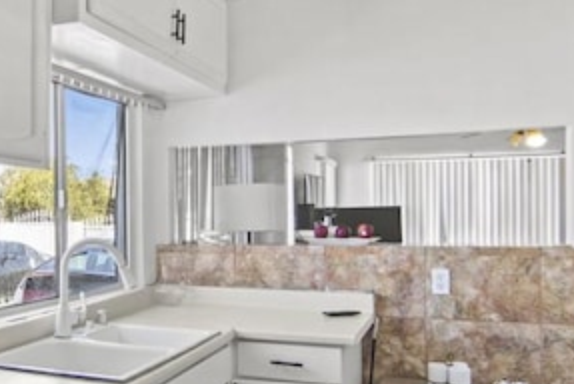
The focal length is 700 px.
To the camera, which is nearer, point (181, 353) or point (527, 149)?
point (181, 353)

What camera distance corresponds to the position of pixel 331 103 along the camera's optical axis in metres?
3.35

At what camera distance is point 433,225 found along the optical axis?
10.5ft

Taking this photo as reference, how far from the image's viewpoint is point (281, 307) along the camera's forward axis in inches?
130

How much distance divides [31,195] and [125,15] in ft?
2.44

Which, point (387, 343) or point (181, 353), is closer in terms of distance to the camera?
point (181, 353)

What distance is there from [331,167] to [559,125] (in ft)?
3.01

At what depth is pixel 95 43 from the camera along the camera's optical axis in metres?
2.36

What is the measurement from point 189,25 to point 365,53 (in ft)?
2.73

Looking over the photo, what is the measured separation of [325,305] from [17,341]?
58.8 inches

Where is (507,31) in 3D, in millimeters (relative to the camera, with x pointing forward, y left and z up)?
(3205, -888, 665)

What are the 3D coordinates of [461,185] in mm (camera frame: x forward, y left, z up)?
(3190, -716, 24)

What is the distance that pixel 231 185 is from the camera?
3448 mm

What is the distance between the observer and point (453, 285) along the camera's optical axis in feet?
10.4

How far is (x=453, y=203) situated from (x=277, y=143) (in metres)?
0.82

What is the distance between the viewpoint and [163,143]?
3.51 meters

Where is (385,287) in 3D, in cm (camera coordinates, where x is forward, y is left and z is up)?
(324, -42, -42)

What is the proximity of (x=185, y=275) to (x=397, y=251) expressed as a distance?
1.01 m

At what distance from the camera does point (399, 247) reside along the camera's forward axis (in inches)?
127

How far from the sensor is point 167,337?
8.34 feet
